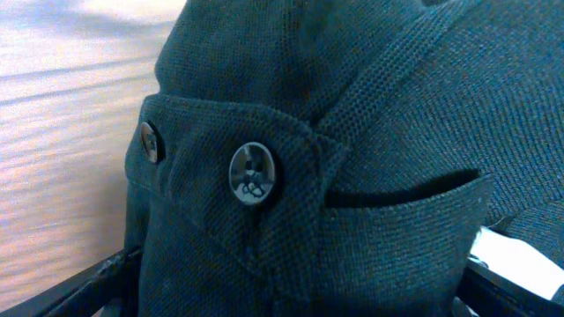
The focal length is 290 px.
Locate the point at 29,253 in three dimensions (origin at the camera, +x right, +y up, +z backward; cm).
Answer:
(-10.1, -3.8, -11.3)

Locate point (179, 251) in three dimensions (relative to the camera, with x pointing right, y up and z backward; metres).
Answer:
(-0.026, -0.023, -0.072)

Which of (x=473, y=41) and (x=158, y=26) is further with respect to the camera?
(x=158, y=26)

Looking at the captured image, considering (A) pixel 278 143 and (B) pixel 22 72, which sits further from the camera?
(B) pixel 22 72

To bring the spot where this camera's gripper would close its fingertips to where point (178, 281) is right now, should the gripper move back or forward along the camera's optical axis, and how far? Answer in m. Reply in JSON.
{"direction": "back", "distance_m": 0.025}

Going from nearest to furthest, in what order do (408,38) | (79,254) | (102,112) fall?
(408,38), (79,254), (102,112)

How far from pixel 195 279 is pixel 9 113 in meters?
0.133

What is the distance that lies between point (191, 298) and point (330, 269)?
0.115 feet

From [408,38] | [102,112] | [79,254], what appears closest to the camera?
[408,38]

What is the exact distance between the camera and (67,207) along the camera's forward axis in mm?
119

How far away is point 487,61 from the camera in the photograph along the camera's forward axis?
0.060m

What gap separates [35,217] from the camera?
4.62 inches

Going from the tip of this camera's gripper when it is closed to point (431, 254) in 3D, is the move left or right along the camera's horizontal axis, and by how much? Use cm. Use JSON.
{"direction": "right", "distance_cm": 3.3}

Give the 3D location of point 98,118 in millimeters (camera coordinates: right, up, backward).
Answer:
(-87, 19, -133)

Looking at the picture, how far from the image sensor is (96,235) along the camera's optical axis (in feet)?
0.381

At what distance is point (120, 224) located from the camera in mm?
118

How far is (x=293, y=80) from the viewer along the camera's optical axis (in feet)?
0.216

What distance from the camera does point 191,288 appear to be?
2.69 inches

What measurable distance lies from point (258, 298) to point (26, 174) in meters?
0.125

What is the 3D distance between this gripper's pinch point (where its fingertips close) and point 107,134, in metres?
0.099

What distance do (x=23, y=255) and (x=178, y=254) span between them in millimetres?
88

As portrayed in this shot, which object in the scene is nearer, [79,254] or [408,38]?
[408,38]

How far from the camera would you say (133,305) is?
0.086 metres

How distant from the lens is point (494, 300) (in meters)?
0.064

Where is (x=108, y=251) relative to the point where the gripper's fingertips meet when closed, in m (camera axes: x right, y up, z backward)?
(-0.070, -0.004, -0.019)

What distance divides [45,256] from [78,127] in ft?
0.186
